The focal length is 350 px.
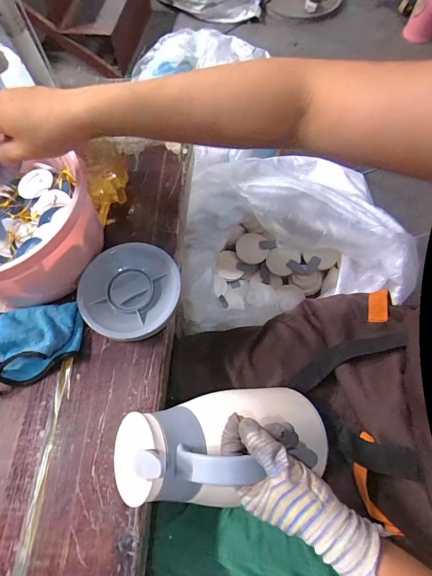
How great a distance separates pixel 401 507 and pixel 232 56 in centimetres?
126.8

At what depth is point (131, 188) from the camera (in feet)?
1.872

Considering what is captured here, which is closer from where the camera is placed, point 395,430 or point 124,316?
point 395,430

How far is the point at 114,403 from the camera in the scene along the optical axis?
17.47 inches

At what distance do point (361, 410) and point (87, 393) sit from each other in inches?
13.60

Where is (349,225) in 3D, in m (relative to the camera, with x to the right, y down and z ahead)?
(0.258, -0.120, 0.671)

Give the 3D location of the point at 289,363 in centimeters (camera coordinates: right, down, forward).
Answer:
(10.9, 11.2, 51.9)

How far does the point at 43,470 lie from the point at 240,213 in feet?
1.789

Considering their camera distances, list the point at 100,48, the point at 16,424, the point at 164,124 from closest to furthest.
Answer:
the point at 164,124 → the point at 16,424 → the point at 100,48

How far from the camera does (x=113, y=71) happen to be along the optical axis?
6.244 feet

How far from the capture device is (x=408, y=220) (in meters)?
0.722

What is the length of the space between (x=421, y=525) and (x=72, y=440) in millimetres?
408

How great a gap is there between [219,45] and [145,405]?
3.736 feet

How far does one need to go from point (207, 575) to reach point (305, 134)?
1.807ft

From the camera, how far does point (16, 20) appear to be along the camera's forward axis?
683 millimetres

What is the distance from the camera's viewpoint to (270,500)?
1.009 feet

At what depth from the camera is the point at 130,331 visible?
1.471 feet

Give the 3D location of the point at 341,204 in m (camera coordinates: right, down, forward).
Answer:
(0.250, -0.166, 0.694)

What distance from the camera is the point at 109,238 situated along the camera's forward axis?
0.588m

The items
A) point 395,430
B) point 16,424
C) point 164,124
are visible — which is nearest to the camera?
point 164,124

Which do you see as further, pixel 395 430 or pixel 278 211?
pixel 278 211

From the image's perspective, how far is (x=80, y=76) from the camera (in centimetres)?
185.3

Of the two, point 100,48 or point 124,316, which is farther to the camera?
point 100,48
